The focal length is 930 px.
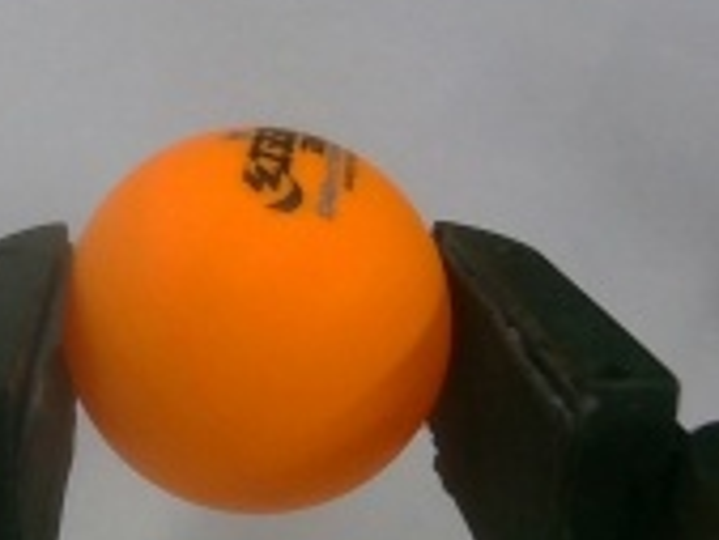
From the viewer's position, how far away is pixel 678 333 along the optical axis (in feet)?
0.937

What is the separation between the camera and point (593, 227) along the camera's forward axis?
30.1 centimetres

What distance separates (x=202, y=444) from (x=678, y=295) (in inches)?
9.67

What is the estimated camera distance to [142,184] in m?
0.076

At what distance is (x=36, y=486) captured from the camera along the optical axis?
0.241ft

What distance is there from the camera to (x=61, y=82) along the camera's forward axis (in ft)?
0.828

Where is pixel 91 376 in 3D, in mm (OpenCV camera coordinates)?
(-23, 9, 78)

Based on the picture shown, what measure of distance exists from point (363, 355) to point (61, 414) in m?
0.030

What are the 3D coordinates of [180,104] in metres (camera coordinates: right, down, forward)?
(-0.052, -0.049, 0.265)

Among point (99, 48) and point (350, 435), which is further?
point (99, 48)

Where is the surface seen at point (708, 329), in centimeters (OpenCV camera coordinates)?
(9.7, 1.7, 29.2)

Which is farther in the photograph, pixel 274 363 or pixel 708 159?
pixel 708 159

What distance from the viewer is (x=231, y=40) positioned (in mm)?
292

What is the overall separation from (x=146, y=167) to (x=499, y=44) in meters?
0.285

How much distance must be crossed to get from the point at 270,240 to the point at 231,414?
0.014 metres

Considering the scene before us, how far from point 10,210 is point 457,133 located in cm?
14.7

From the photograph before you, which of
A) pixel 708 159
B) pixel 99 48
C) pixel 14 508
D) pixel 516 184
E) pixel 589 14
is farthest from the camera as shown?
pixel 589 14

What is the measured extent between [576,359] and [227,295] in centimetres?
2.7

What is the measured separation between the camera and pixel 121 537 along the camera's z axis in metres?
0.182

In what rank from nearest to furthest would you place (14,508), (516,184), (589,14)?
(14,508), (516,184), (589,14)

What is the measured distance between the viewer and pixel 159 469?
3.10 inches

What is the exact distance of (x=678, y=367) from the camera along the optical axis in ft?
0.908
